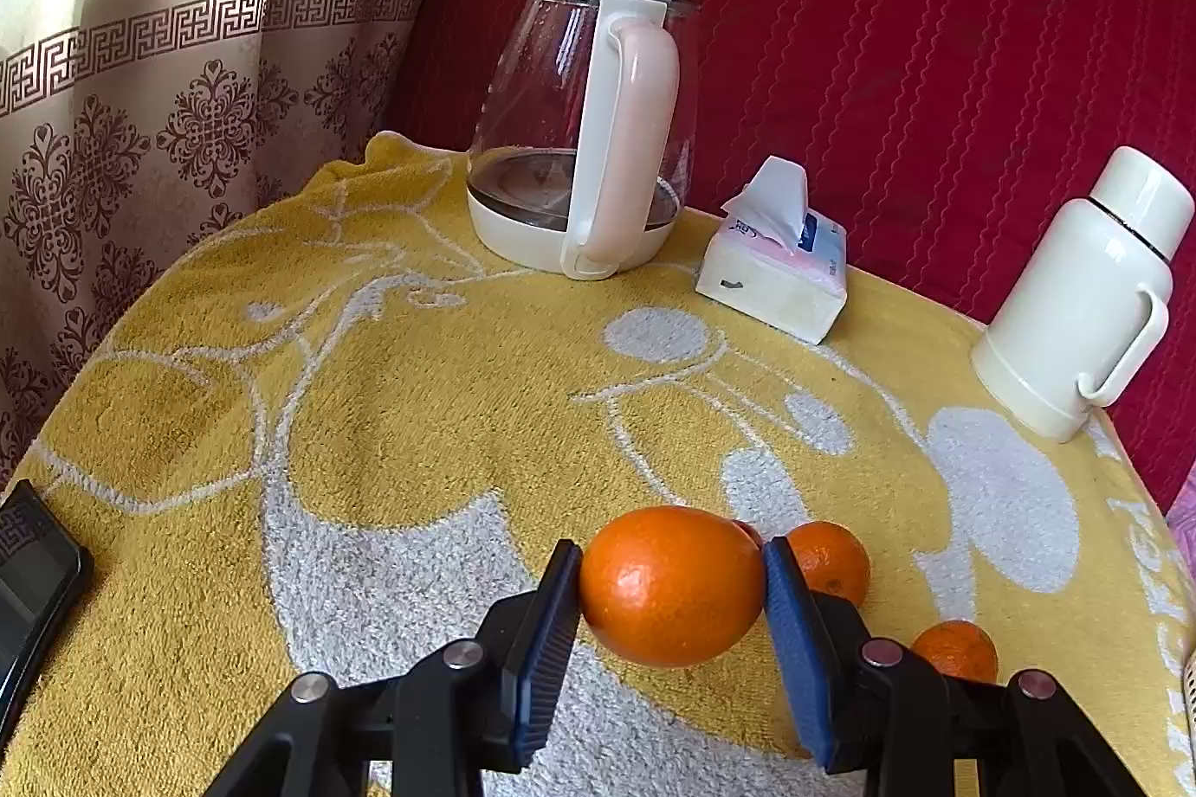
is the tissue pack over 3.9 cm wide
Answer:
Yes
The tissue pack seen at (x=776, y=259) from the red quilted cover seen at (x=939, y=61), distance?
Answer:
About 60.5 cm apart.
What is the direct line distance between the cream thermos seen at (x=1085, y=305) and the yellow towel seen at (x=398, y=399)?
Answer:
The distance is about 44.2 cm.
